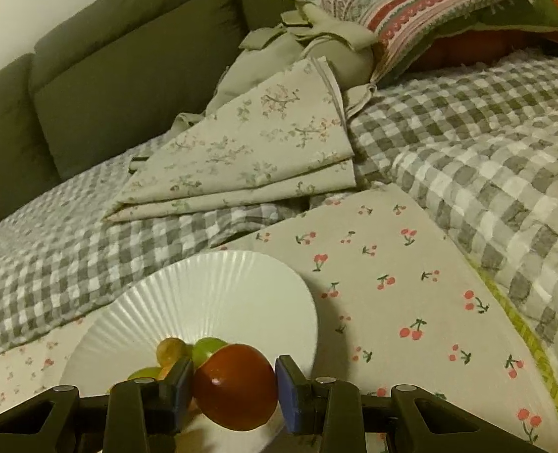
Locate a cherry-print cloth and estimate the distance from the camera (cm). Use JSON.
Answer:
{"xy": [383, 300], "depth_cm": 23.6}

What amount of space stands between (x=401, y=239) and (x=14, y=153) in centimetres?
97.8

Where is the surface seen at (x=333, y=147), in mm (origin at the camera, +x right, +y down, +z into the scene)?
(56, -80, 364)

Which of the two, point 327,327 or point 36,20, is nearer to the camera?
point 327,327

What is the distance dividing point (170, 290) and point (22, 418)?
0.249 metres

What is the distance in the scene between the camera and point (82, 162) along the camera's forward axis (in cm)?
81.6

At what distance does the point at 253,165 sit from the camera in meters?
0.414

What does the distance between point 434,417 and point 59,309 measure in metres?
0.421

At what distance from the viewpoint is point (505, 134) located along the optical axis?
0.268 meters

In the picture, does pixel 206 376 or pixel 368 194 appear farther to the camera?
pixel 368 194

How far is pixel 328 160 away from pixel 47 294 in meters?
0.360

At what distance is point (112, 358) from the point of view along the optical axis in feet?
0.885

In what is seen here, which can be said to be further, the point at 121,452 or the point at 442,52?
the point at 442,52

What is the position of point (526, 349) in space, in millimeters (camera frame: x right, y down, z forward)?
(135, 59, 157)

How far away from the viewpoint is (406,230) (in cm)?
26.8

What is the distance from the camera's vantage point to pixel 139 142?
791mm

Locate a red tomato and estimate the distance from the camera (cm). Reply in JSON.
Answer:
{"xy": [235, 386], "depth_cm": 11.6}

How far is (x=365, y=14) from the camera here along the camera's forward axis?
0.439 metres

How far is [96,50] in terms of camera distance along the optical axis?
0.760m
